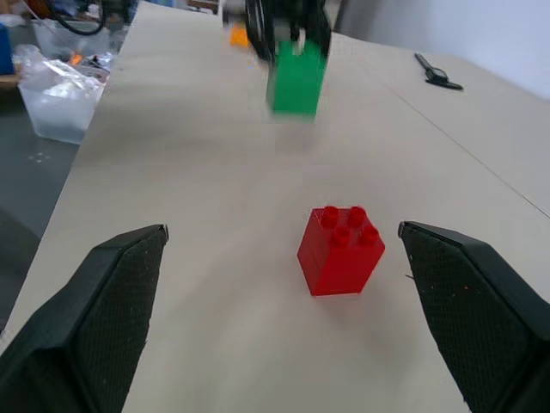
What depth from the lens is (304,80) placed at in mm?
230

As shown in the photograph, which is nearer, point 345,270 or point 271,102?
point 345,270

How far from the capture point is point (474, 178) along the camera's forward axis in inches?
13.16

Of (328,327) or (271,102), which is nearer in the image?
(328,327)

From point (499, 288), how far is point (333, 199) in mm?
199

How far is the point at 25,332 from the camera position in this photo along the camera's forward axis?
0.06 metres

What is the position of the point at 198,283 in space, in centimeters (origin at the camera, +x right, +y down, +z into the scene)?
(-3.8, 4.1, 17.8)

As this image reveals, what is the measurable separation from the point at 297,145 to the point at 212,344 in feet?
0.68

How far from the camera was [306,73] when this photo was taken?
0.23m

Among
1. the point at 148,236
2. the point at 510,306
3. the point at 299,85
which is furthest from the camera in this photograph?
the point at 299,85

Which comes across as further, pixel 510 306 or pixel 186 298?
pixel 186 298

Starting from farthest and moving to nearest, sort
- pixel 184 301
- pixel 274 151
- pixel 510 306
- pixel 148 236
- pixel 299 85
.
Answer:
pixel 274 151 → pixel 299 85 → pixel 184 301 → pixel 148 236 → pixel 510 306

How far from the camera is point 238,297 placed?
177 millimetres

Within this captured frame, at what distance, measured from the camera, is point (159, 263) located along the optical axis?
0.319 feet

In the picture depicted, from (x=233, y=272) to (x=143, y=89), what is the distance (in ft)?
0.84

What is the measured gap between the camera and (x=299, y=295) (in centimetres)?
18.5

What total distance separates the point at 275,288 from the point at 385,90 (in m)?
0.43

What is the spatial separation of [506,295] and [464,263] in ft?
0.04

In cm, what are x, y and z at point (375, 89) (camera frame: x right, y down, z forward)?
(15.8, -17.6, 51.1)

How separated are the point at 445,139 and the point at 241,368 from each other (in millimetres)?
371

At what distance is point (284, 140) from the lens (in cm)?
31.8

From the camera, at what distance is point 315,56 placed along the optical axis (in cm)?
22.9

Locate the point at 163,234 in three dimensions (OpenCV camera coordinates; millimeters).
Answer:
(-32, 9, 102)
